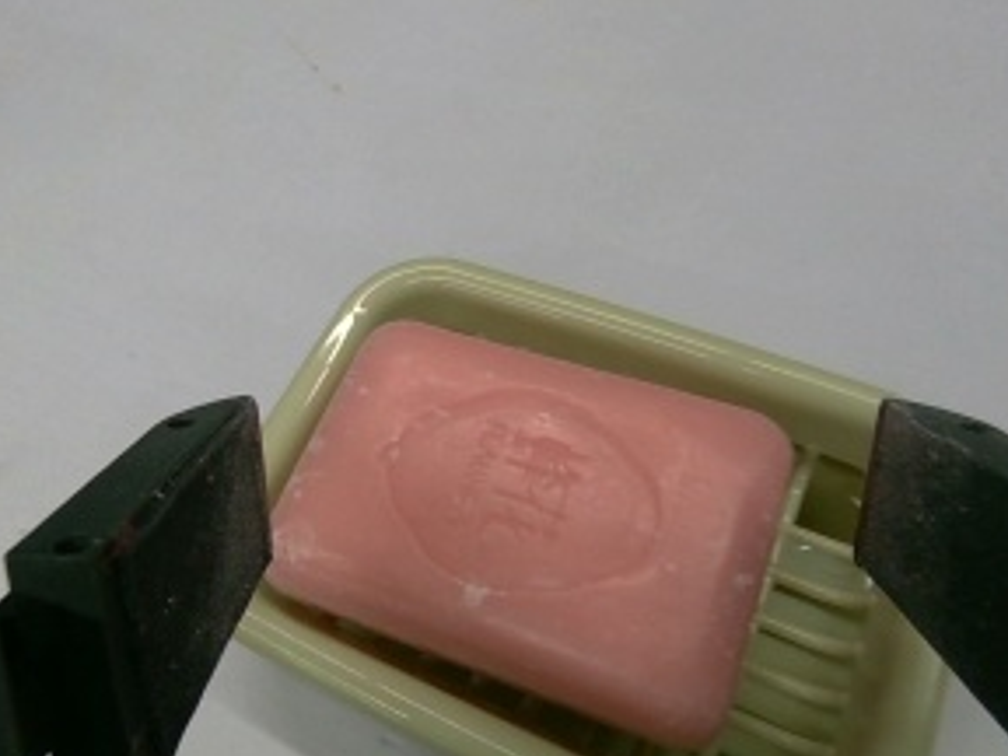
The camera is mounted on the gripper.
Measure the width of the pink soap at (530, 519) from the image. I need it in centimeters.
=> My estimate is 5.0 cm.
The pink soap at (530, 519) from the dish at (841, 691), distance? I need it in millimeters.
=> Straight line: 57 mm.
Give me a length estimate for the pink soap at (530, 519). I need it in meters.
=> around 0.074 m
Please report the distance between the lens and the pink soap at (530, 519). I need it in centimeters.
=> Looks like 11.5 cm.
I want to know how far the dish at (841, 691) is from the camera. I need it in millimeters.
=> Depth: 119 mm.
